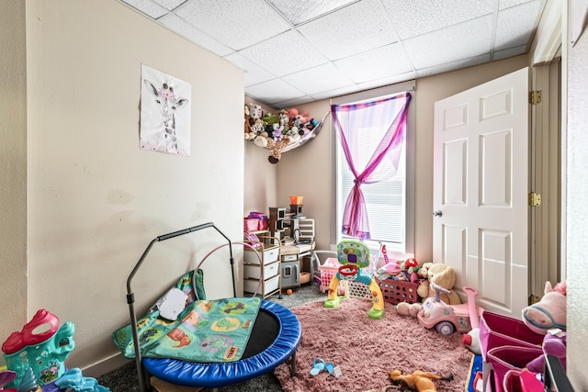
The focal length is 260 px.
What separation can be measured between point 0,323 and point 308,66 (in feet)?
9.15

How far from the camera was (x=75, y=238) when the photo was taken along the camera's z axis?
5.04 feet

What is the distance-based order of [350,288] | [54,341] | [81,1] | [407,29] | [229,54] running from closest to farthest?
[54,341]
[81,1]
[407,29]
[229,54]
[350,288]

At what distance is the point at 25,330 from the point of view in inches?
44.7

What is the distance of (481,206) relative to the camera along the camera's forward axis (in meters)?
2.23

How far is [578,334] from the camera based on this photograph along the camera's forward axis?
56cm

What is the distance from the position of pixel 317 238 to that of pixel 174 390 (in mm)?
2412

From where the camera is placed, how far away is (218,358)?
1433 millimetres

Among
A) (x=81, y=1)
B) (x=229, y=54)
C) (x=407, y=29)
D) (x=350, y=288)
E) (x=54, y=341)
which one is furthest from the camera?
(x=350, y=288)

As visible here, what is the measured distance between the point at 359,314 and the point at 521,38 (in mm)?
2701

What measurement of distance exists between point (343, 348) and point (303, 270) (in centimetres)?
166

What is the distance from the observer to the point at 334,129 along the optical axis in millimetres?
3416

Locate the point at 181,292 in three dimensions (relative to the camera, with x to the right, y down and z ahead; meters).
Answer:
(-0.87, 0.74, 1.99)

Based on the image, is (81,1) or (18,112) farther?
(81,1)

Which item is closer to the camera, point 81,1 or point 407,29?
point 81,1

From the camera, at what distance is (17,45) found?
1297mm

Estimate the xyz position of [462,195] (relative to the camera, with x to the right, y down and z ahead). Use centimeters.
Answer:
(155, -1, 238)

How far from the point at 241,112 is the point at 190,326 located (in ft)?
6.50

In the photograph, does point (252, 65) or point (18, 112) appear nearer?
point (18, 112)

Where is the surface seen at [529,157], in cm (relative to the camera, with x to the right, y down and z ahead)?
(182, -30, 200)

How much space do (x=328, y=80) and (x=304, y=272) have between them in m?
2.39

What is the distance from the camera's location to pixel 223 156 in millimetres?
2486

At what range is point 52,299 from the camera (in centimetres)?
145
